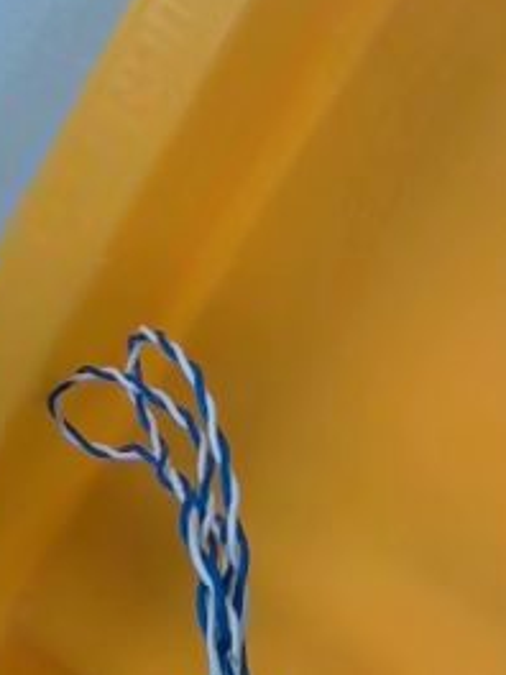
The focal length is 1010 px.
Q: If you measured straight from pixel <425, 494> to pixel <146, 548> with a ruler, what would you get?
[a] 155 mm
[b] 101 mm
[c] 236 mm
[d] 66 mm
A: d
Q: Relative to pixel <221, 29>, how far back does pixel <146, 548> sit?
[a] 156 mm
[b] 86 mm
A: b
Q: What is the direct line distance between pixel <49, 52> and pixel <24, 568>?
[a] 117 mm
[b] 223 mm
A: a
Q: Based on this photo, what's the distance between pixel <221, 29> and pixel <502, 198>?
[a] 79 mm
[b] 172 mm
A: a
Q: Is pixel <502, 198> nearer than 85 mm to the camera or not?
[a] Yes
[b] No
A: b
